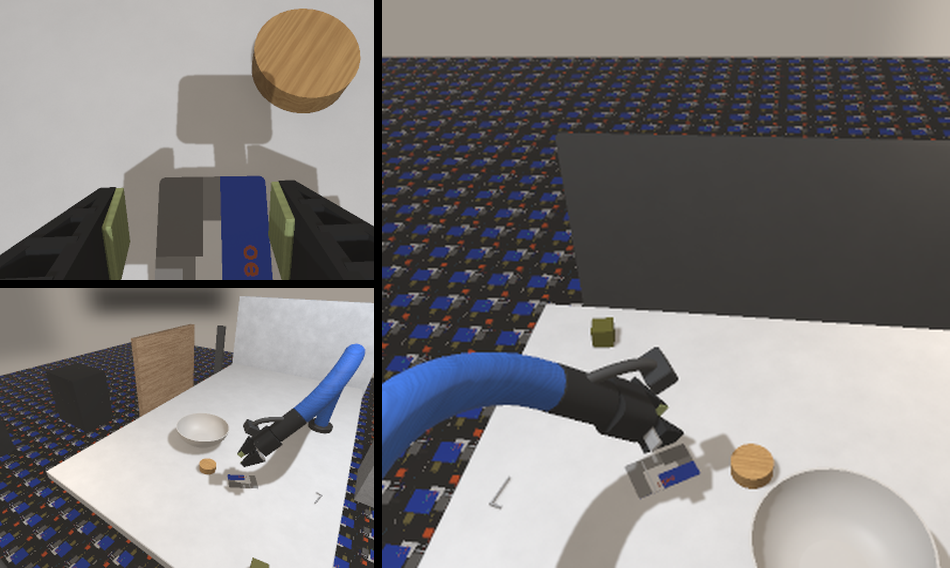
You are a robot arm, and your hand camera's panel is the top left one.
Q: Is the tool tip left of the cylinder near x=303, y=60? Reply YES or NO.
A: YES
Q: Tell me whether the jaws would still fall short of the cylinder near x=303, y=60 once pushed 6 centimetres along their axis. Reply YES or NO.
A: YES
